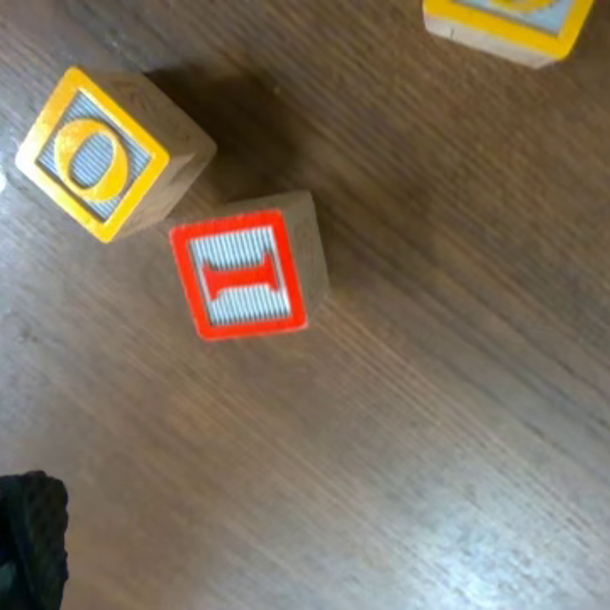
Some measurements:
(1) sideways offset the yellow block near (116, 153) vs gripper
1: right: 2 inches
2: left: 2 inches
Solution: 2
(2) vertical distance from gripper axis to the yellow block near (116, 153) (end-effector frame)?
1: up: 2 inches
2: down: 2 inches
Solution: 1
